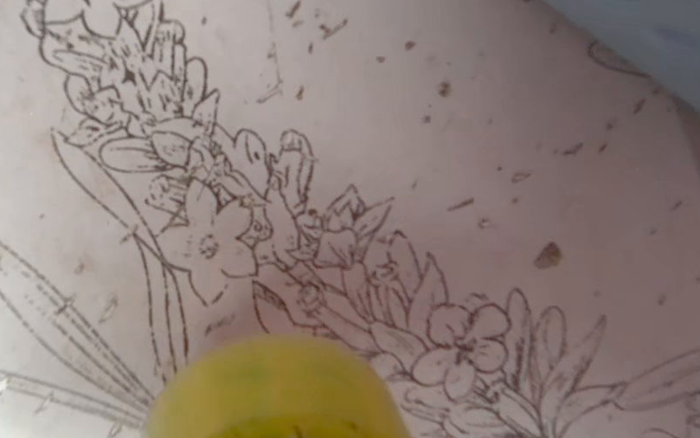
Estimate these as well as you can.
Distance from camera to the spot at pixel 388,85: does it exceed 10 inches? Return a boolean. False
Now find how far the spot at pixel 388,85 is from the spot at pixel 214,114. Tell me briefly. 1.4 inches or so.
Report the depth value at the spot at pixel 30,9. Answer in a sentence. The spot at pixel 30,9 sits about 3.8 inches away.
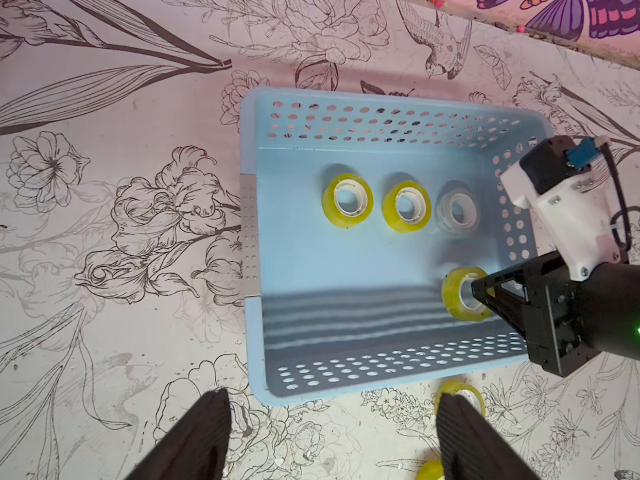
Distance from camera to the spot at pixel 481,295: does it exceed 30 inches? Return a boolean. False
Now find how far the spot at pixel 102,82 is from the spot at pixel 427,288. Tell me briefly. 14.0 inches or so.
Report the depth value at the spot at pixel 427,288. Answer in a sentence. The spot at pixel 427,288 sits about 13.3 inches away.
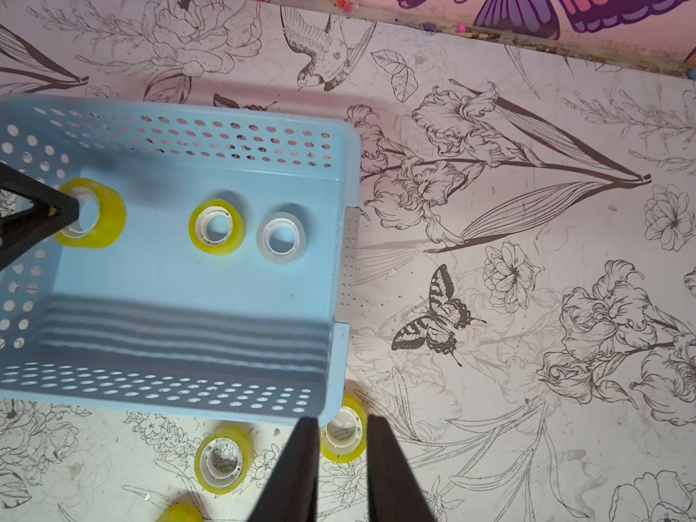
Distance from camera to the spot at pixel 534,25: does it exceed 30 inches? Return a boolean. False
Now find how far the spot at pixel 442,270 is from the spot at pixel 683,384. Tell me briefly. 9.5 inches or so.
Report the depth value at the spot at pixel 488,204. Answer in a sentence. The spot at pixel 488,204 sits about 12.8 inches away.
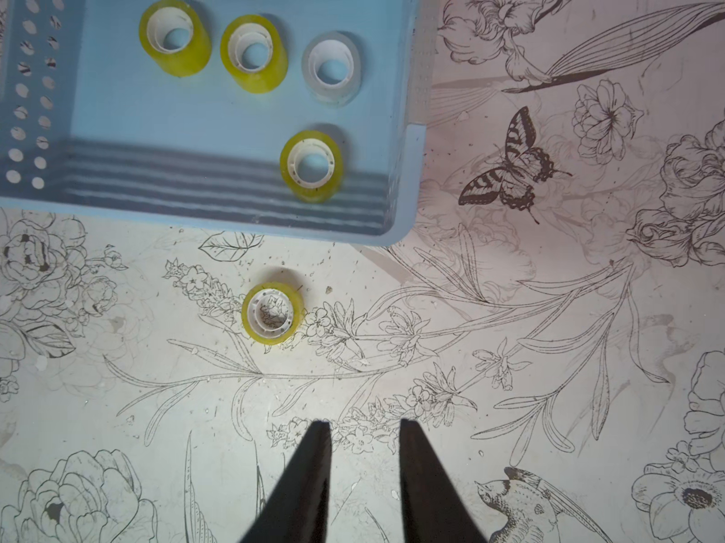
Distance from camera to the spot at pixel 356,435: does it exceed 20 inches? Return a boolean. False
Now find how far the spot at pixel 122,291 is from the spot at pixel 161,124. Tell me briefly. 5.3 inches or so.
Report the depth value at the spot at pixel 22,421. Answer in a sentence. The spot at pixel 22,421 sits about 10.2 inches away.
